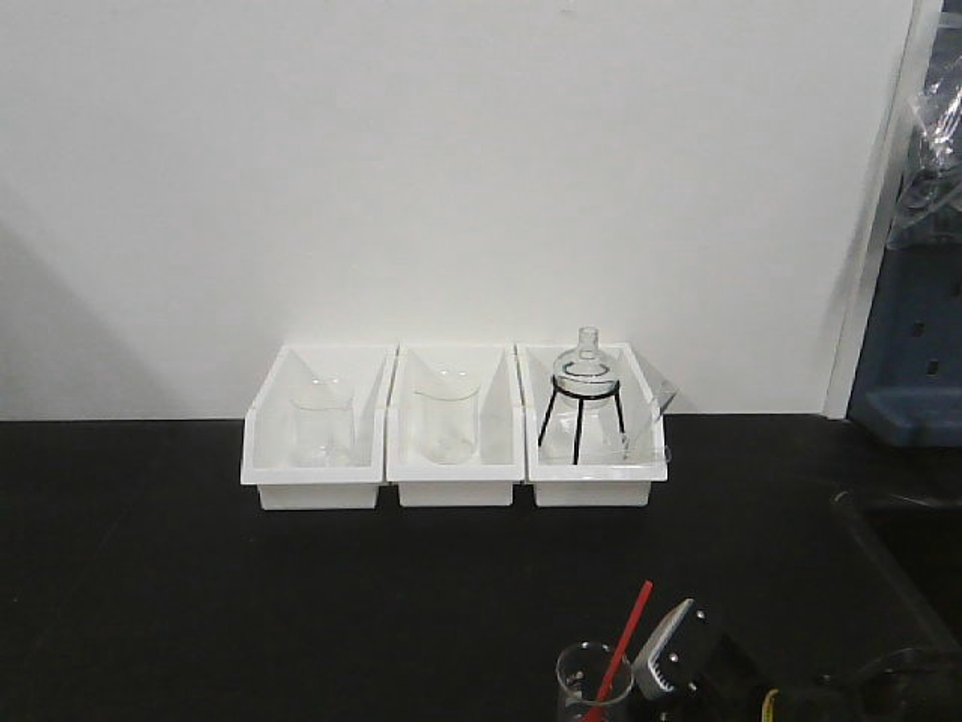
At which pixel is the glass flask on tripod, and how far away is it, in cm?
(585, 378), 88.8 cm
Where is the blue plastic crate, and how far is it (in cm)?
(907, 390), 101.1 cm
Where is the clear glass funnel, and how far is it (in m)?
(645, 397), 0.882 m
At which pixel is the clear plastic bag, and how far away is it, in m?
(926, 212), 0.843 m
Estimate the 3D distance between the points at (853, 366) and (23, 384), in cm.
113.4
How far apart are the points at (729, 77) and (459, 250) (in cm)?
38.5
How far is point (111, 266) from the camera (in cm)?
95.4
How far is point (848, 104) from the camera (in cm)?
88.3
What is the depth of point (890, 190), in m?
0.905
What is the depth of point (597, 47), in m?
0.854
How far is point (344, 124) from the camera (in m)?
0.885
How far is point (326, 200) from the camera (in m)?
0.920
